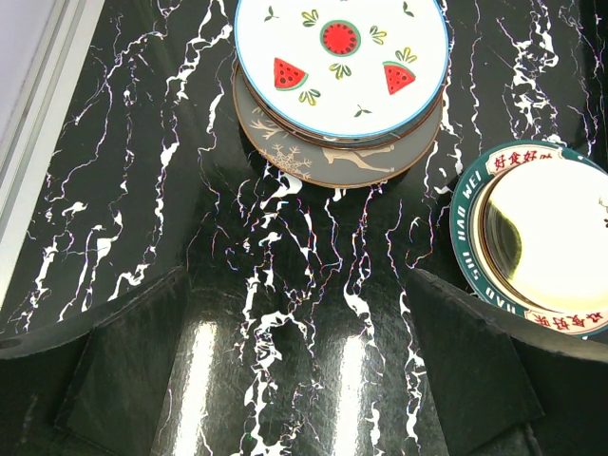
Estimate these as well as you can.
The white plate at (338,95) lies roughly 25.2 cm from the fingertips.
For the fingertips to be even with the teal-rimmed cream plate at (473,190), the arm must advance 19.2 cm.
Relative to the gripper, the teal-rimmed cream plate at (473,190) is on the right.
